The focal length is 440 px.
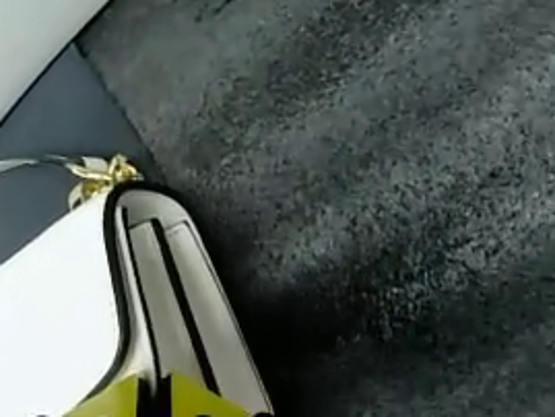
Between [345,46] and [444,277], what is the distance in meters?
0.085

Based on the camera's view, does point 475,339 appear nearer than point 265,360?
Yes

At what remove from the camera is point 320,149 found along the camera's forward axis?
0.494 ft

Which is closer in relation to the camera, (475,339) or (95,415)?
(95,415)

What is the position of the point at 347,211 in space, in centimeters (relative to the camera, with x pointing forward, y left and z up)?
(14.6, -2.4, -0.1)

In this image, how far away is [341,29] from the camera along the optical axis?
0.150 metres

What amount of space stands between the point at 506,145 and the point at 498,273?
4.0 centimetres

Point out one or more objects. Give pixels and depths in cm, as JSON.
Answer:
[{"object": "bag", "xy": [25, 339], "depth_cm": 11.6}]

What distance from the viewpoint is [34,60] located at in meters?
0.194

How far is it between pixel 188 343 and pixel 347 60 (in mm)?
108

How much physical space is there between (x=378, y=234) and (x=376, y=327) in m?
0.030

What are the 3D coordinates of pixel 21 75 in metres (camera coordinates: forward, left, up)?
(0.197, 0.133, 0.074)

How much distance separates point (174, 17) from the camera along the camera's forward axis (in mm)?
175

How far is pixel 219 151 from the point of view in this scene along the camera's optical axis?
16.4 cm

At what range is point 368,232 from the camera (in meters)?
0.143

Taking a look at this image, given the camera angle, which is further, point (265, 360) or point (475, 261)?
point (265, 360)

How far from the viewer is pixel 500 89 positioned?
13.0 centimetres

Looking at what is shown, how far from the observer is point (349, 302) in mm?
144
